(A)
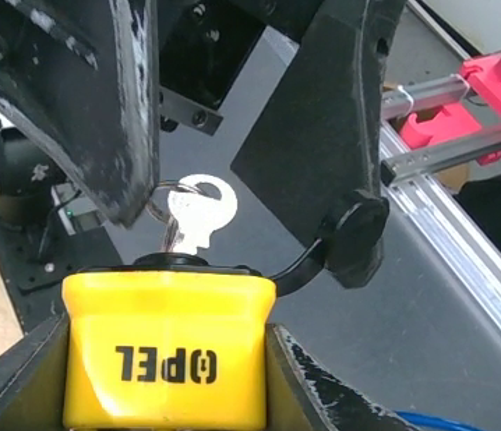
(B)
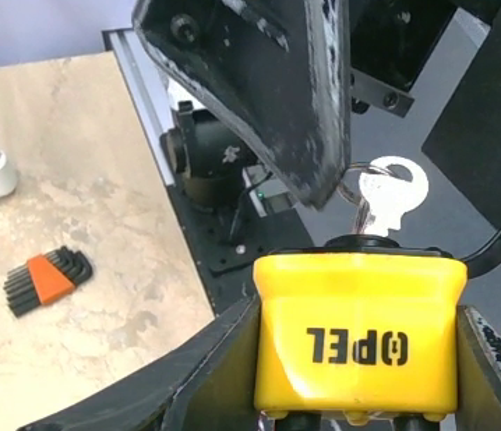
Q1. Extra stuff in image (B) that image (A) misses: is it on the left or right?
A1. left

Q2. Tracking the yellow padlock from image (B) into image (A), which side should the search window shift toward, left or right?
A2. left

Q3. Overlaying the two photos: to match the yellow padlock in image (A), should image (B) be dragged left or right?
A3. left

